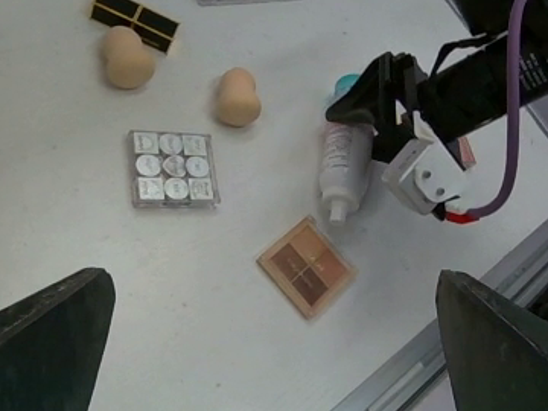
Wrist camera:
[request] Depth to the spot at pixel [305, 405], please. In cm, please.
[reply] 46.8
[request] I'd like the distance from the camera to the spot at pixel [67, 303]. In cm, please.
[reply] 12.5
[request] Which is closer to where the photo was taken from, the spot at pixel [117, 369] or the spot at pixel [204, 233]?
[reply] spot at pixel [117, 369]
